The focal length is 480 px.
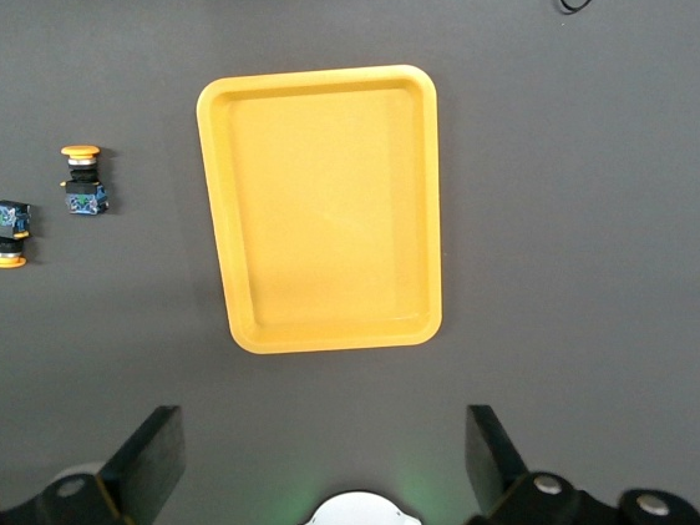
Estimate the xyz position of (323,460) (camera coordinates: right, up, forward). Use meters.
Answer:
(-0.039, -0.288, 0.704)

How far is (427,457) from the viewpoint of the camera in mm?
700

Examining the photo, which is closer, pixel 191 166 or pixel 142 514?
pixel 142 514

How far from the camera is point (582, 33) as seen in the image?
1.732ft

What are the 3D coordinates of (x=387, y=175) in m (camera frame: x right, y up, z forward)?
(0.046, 0.105, 0.578)

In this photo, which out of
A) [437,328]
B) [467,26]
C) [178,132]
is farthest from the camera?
[437,328]

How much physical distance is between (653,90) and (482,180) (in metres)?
0.215

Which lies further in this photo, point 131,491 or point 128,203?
point 128,203

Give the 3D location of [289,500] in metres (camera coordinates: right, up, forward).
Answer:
(-0.091, -0.357, 0.727)

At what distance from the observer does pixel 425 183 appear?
1.844ft

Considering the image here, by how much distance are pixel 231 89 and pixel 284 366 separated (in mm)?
359

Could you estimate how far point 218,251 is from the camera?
584 mm

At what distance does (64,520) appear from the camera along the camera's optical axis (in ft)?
0.304

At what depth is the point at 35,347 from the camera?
2.146 ft

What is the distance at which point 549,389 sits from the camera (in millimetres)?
665

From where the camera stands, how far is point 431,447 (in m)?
0.694

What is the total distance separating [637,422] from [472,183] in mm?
421

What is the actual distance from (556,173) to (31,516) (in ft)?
1.938

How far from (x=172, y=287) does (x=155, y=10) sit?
329 millimetres

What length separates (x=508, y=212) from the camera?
23.26 inches

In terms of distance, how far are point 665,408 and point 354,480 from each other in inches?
17.76

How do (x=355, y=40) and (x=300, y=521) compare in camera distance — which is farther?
(x=300, y=521)

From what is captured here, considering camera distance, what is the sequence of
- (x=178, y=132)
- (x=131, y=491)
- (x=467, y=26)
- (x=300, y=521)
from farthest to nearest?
(x=300, y=521)
(x=178, y=132)
(x=467, y=26)
(x=131, y=491)
